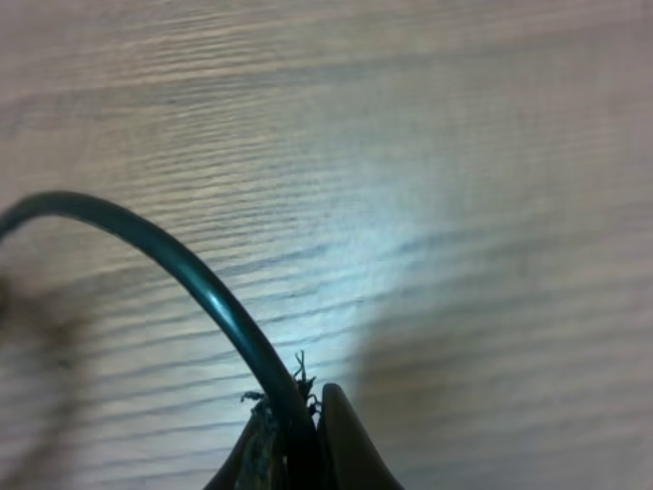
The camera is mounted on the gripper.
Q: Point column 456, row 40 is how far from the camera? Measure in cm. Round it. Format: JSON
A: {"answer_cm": 21}
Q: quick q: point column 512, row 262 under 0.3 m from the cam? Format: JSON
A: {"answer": true}
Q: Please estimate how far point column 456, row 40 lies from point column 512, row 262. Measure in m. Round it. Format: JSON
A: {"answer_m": 0.11}
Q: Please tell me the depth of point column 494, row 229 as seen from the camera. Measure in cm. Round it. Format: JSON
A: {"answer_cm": 19}
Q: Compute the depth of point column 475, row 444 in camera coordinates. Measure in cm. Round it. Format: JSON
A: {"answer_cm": 18}
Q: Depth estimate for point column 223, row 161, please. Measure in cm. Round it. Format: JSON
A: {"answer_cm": 21}
